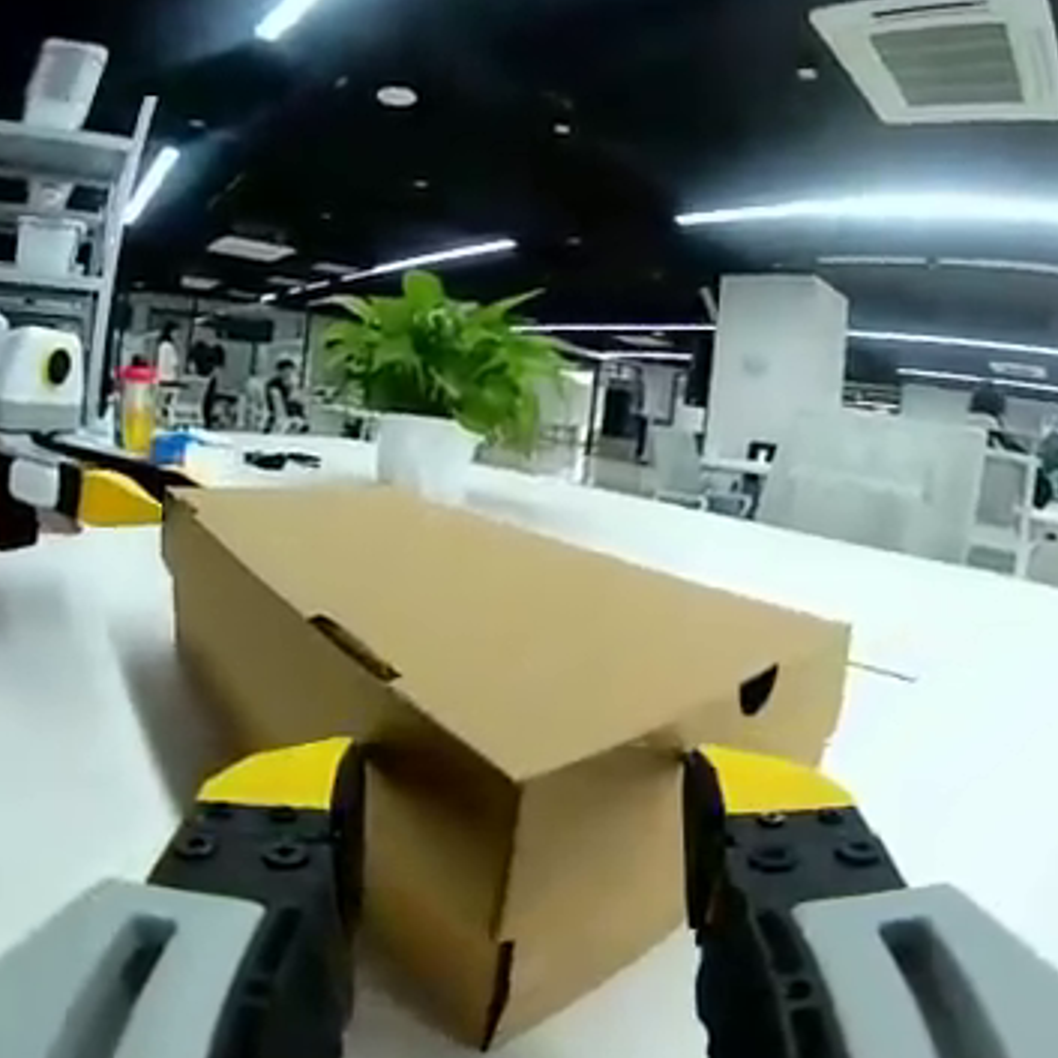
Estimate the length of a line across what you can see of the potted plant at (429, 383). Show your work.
Actual span ≈ 26.5 cm
Edges: (369, 409), (541, 337)
Apparent span = √((541 - 369)² + (409 - 337)²) = 186 px
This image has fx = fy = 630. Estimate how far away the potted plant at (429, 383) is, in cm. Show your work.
Distance = focal length · actual span / apparent span = 630 · 26.5 / 186 = 89.8 cm
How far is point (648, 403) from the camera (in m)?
5.033
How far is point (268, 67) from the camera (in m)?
2.710
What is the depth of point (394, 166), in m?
3.942
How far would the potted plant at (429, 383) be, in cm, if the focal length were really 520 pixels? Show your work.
Distance = focal length · actual span / apparent span = 520 · 26.5 / 186 = 74.1 cm
